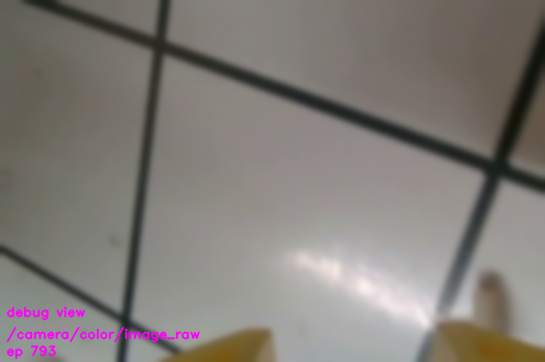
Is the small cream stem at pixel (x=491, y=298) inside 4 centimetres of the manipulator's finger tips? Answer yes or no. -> No
